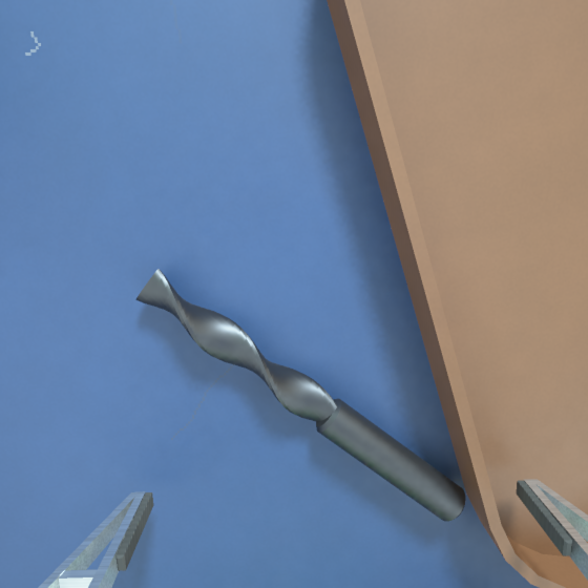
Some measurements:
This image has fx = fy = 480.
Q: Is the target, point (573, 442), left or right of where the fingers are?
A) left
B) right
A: B
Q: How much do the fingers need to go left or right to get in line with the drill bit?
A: Left by 0.6 cm
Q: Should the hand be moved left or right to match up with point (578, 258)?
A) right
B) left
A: A
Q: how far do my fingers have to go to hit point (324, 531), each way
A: Left by 0.2 cm, then down by 1.8 cm, then forward by 0.8 cm
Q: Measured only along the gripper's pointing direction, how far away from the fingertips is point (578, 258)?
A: 0.8 cm
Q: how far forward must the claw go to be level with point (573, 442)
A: 0.8 cm
